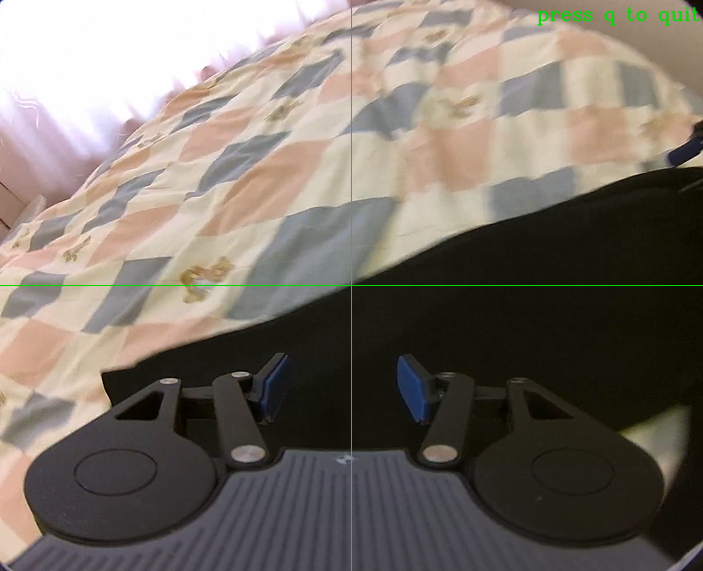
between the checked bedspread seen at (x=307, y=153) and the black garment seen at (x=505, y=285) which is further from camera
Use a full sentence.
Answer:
Of the checked bedspread seen at (x=307, y=153) and the black garment seen at (x=505, y=285), the camera is farther from the checked bedspread.
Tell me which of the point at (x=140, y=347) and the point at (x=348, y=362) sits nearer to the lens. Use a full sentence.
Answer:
Looking at the point at (x=140, y=347) and the point at (x=348, y=362), what sits nearer the lens is the point at (x=348, y=362).
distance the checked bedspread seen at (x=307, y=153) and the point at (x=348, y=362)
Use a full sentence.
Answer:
The actual distance between the checked bedspread seen at (x=307, y=153) and the point at (x=348, y=362) is close to 27.2 cm.
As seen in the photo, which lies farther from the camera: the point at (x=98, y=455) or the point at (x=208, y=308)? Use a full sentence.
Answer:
Seen from the camera, of the point at (x=98, y=455) and the point at (x=208, y=308) the further one is the point at (x=208, y=308).
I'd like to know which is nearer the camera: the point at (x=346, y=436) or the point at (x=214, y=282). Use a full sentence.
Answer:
Measured from the camera, the closer of the point at (x=346, y=436) and the point at (x=214, y=282) is the point at (x=346, y=436).
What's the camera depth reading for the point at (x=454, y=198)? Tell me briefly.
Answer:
The point at (x=454, y=198) sits 31.3 cm from the camera.
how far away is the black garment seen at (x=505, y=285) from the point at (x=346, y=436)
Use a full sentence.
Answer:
As the crow flies, the point at (x=346, y=436) to the black garment seen at (x=505, y=285) is 16.5 cm.
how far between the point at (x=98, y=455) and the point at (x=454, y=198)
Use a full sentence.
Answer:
The point at (x=98, y=455) and the point at (x=454, y=198) are 33.4 cm apart.
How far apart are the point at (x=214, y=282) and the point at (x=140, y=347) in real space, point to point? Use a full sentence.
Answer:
Between the point at (x=214, y=282) and the point at (x=140, y=347), the distance is 11.8 cm.
